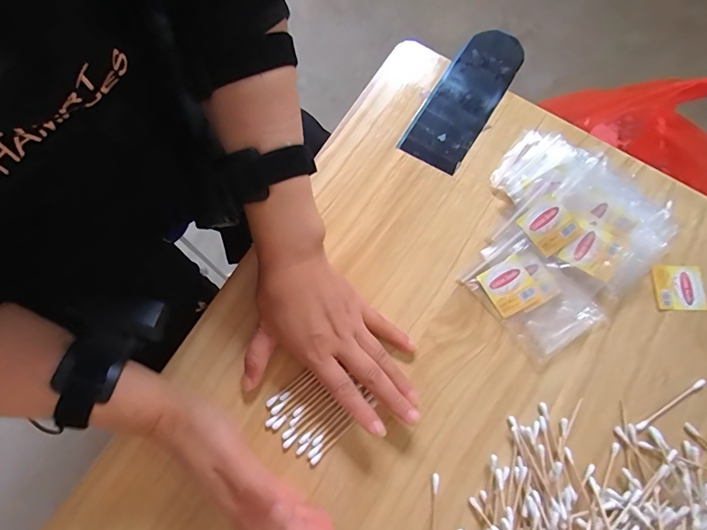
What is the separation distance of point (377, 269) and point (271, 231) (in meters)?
0.117

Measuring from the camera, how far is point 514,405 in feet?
1.169

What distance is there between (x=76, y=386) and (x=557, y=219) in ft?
1.294

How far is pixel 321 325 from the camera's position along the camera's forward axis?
1.046 ft

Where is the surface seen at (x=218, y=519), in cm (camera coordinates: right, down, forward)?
(-10.7, 20.1, 32.2)

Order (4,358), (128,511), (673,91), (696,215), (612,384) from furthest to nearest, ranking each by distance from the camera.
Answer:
(673,91), (696,215), (612,384), (128,511), (4,358)

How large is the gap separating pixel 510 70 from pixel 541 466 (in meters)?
0.369

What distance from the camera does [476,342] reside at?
36.9cm

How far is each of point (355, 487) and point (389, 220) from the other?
0.228m

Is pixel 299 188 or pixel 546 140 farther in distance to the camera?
pixel 546 140

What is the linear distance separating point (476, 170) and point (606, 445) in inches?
10.00

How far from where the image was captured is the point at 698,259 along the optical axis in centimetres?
41.4

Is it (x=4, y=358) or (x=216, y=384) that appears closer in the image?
(x=4, y=358)

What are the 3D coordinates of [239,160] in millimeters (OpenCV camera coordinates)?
(-77, -71, 276)

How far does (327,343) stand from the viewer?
32.1cm

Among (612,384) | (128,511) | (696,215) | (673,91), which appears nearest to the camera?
(128,511)

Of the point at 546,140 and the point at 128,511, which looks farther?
the point at 546,140

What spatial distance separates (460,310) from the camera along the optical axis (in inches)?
14.69

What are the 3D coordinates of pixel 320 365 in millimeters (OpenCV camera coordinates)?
(-26, 77, 319)

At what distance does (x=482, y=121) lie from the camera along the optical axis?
1.398ft

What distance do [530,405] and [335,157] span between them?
0.895 feet

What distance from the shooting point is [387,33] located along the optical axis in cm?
105.9

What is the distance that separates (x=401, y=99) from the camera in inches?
16.62
